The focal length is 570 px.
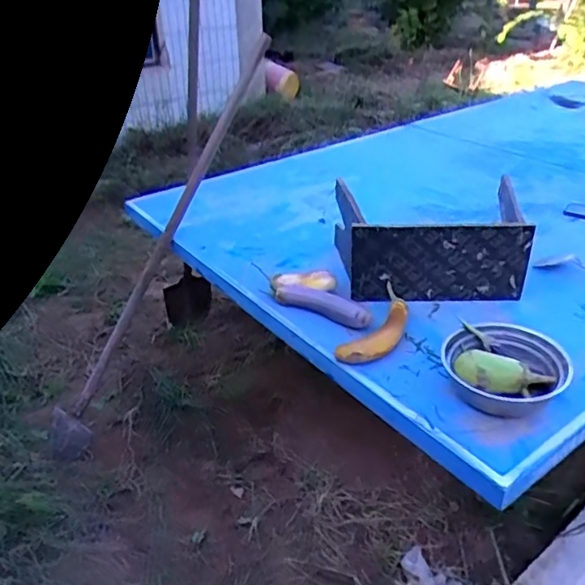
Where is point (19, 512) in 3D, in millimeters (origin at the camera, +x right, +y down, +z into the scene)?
(-673, 543, 1409)

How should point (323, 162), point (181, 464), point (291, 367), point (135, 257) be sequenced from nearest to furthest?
point (181, 464)
point (323, 162)
point (291, 367)
point (135, 257)

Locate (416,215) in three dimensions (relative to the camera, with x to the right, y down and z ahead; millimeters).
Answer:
(358, -222, 1641)

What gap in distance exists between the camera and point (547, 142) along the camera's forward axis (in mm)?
2081

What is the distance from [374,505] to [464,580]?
27.6cm

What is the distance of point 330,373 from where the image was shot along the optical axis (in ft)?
3.750

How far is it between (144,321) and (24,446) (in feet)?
2.344

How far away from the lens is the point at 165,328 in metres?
2.136

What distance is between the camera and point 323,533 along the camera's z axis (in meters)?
1.434

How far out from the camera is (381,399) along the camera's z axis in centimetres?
104.4

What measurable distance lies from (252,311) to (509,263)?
0.579 m

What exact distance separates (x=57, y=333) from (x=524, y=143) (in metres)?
1.851

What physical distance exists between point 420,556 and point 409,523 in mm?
100

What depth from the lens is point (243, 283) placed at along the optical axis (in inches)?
53.91

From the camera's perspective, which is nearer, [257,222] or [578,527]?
[578,527]

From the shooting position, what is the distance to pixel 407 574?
1334 mm

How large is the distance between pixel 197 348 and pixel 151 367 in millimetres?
197

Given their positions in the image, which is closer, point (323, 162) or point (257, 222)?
point (257, 222)

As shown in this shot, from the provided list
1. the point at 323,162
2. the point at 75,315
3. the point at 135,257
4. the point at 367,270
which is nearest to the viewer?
the point at 367,270

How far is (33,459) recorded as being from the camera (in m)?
1.601

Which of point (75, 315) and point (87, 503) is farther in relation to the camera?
point (75, 315)

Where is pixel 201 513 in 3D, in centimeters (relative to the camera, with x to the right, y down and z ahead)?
(-23.9, 57.9, 149.7)

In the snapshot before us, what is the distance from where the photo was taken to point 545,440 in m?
0.965
